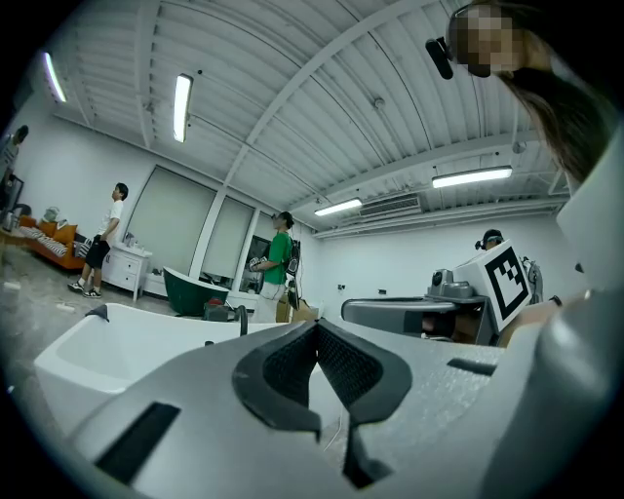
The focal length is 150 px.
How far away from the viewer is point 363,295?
3.50 metres

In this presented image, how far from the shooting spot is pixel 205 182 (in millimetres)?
2795

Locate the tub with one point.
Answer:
(107, 346)

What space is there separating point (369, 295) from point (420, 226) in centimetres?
202.3

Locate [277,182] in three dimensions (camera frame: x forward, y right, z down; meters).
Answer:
(3.077, -0.804, -1.465)

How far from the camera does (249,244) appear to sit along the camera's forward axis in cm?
352.8

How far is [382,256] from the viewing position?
11.251 ft

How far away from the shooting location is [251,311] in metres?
3.40

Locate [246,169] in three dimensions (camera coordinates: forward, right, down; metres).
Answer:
(2.718, -1.411, -1.665)

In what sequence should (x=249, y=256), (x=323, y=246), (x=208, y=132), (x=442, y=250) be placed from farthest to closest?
(x=323, y=246) → (x=249, y=256) → (x=442, y=250) → (x=208, y=132)

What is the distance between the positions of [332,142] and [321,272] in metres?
3.61

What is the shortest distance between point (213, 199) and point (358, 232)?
12.735 ft

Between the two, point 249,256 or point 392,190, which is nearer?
point 392,190

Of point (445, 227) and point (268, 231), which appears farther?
point (268, 231)

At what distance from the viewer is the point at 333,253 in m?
4.51

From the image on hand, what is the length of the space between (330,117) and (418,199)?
208.9cm

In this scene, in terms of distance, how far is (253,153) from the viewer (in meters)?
2.27

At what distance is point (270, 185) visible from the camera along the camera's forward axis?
3203 mm
